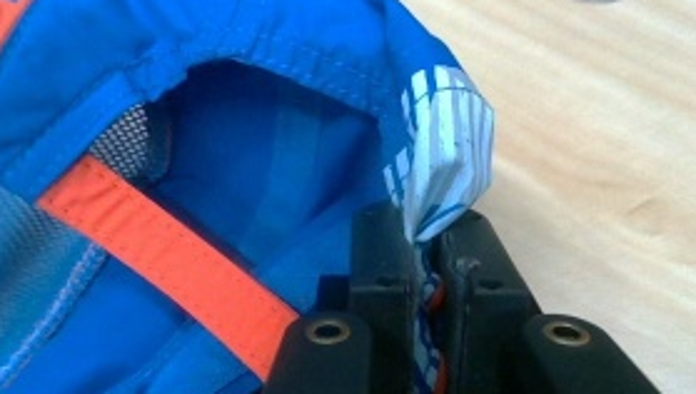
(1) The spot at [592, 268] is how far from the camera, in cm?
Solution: 15.9cm
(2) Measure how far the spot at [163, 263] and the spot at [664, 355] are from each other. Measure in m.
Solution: 0.136m
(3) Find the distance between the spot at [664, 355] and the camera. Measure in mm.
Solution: 146mm
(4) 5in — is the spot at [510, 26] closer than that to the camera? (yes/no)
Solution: no
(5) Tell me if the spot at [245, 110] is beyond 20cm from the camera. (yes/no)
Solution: no
